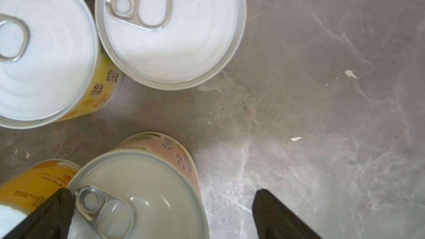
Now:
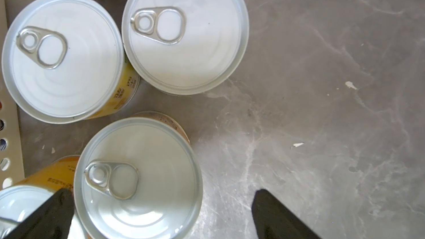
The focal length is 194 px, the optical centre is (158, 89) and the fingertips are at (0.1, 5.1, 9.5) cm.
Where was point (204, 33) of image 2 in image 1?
[194, 17]
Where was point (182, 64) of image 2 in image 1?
[168, 54]
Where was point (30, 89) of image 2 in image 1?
out of view
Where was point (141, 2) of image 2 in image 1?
out of view
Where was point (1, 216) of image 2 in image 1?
out of view
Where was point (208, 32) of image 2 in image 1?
[199, 16]
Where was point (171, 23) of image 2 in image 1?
[154, 5]
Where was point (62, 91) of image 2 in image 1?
[25, 89]
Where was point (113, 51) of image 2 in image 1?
[86, 41]
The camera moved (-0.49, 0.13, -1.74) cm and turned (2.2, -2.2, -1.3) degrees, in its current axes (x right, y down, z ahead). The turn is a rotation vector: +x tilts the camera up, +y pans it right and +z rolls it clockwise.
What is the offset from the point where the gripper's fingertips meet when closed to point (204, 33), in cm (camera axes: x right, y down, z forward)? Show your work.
In image 1: (194, 17)
Lens distortion: small
Without the rotation = (194, 17) rotated by (-2.2, 2.2, 1.3) degrees = (203, 26)
Shift in y = 26 − 33 = -7 px, too small to triangulate
Estimated depth ≈ 11.7 cm
Right of the camera ≈ 2.8 cm
Down from the camera ≈ -3.2 cm
From the fingertips = (right, down, depth) − fingertips = (2.8, -3.2, 11.7) − (0.1, 5.1, 9.5) = (2.7, -8.3, 2.2) cm
Between the fingers? no
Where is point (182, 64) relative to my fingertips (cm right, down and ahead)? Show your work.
In image 1: (168, 54)
Lens distortion: small
Without the rotation = (168, 54) rotated by (-2.2, 2.2, 1.3) degrees = (176, 62)
Shift in x = 176 − 182 = -6 px, too small to triangulate
Estimated depth ≈ 11.7 cm
Right of the camera = (x − centre x) × depth ÷ focal length = (182 − 158) × 11.7 ÷ 194 = 1.4 cm
Down from the camera = (y − centre y) × depth ÷ focal length = (64 − 89) × 11.7 ÷ 194 = -1.5 cm
From the fingertips = (right, down, depth) − fingertips = (1.4, -1.5, 11.7) − (0.1, 5.1, 9.5) = (1.3, -6.6, 2.2) cm
Between the fingers? no
